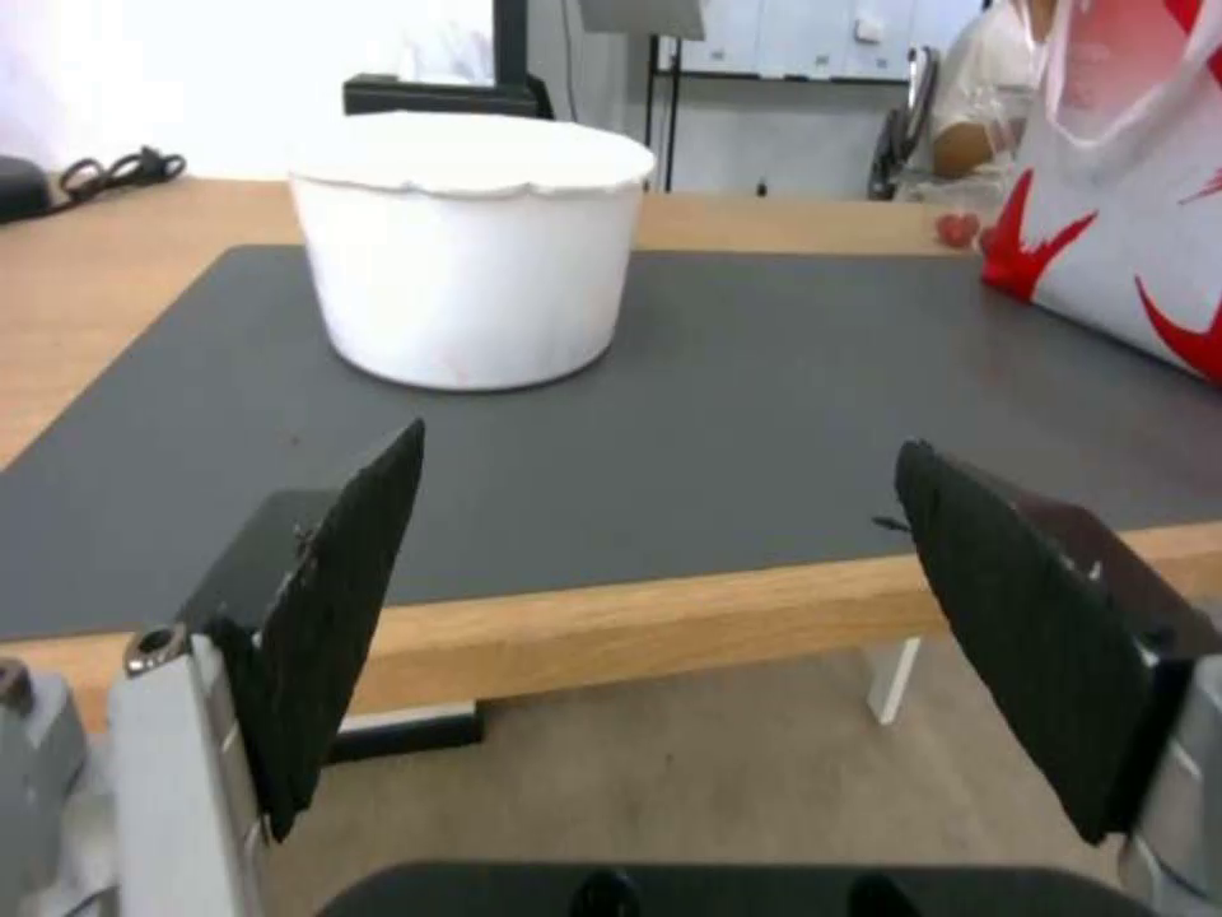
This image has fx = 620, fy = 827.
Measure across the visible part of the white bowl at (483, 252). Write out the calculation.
Real size ≈ 17.9 cm
Edge pixels: (307, 245), (626, 258)
Apparent size = √((626 − 307)² + (258 − 245)²) = 319 px
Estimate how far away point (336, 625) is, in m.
0.10
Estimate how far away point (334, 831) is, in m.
0.97
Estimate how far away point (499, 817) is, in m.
1.01
